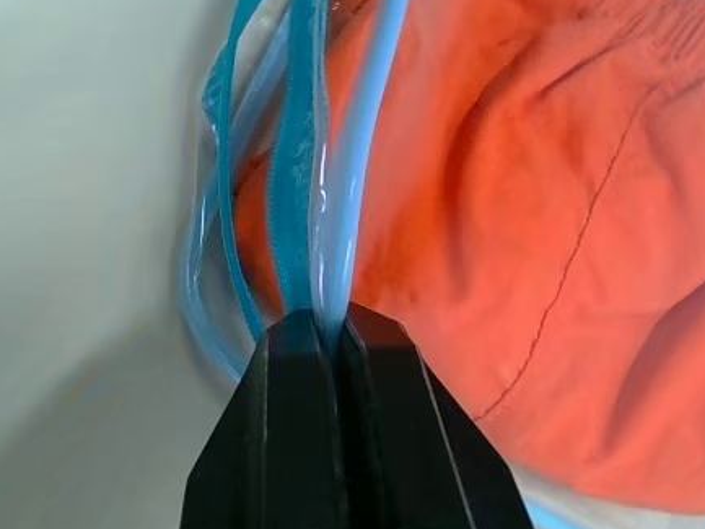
> how much farther is the wrinkly bright orange cloth at (617, 257) compared to the surface at (315, 293)
Approximately 6.9 cm
> Depth estimate for the surface at (59, 365), please.
Approximately 12.4 cm
> Which is at a greater distance from the camera, the surface at (603, 39) or the surface at (165, 259)?
The surface at (603, 39)
